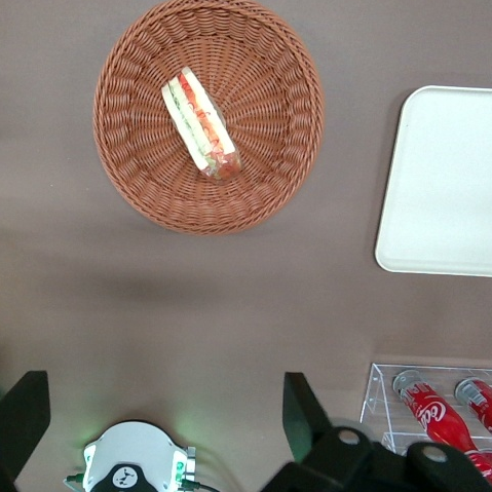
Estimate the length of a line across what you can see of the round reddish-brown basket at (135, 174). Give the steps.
Real size ~ 29.1 cm
Edges: (92, 117), (323, 117)
Size in pixels = 323 - 92 = 231 px
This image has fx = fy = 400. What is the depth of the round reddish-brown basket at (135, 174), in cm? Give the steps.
Depth = focal length * real size / size in pixels = 400 * 29.1 / 231 = 50.4 cm
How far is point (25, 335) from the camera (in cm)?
66.7
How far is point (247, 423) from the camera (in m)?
0.711
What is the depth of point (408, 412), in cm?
69.0
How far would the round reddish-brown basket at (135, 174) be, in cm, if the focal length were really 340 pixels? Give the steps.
Depth = focal length * real size / size in pixels = 340 * 29.1 / 231 = 42.8 cm
